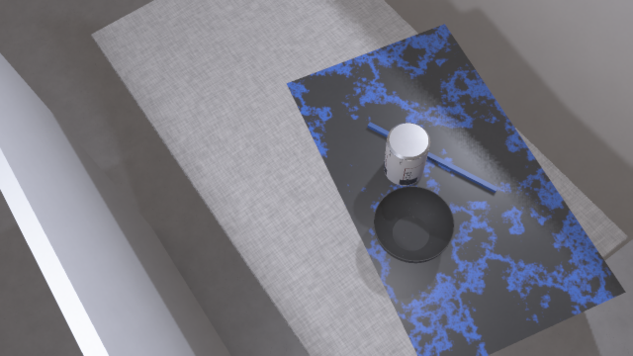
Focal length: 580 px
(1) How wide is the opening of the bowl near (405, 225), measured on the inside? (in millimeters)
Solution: About 133 millimeters
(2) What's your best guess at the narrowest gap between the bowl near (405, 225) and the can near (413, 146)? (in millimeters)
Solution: About 24 millimeters
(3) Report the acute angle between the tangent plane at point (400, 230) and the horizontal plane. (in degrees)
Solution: About 0 degrees
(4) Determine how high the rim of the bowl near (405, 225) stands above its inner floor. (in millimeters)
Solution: About 52 millimeters
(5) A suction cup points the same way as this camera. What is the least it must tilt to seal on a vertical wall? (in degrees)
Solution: About 64 degrees
